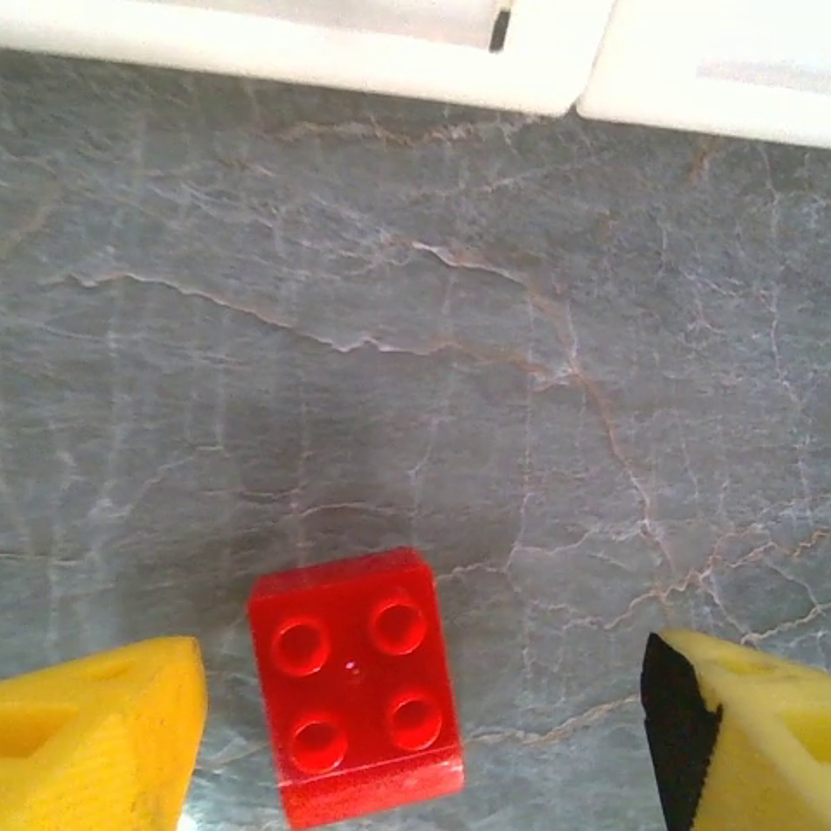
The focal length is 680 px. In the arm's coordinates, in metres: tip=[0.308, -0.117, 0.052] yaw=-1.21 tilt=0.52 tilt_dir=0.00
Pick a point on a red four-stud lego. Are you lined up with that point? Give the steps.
Red four-stud lego: at (357, 688)
Where the gripper would land: (396, 632)
Gap right in the image ≈ -0.006 m
Gap up in the image ≈ -0.010 m
Image right, in the arm's axes = (cos(yaw), sin(yaw)) = (cos(-1.21), sin(-1.21)) = (0.353, -0.936)
Image up, in the arm's axes = (-sin(yaw), cos(yaw)) = (0.936, 0.353)
Move = gap right * image right + gap up * image up = -0.006 * (0.353, -0.936) + (-0.010) * (0.936, 0.353) = (-0.011, 0.002) m
New position = tip + move = (0.308, -0.117) + (-0.011, 0.002) = (0.297, -0.115) m
Length of the move = sqrt((-0.011)^2 + 0.002^2) = 0.011 m
Lined up (within 0.02 m)? 0.011 < 0.02, so yes
